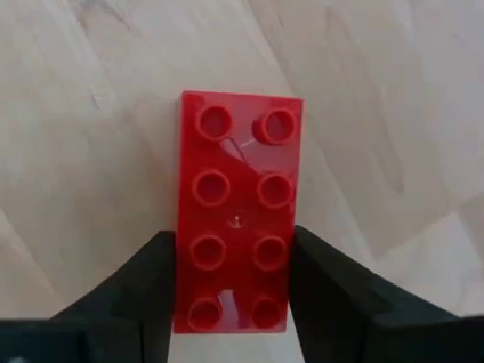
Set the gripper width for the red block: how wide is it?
0.029 meters.

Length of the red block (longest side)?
0.058 meters.

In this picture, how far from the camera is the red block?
0.090 meters.

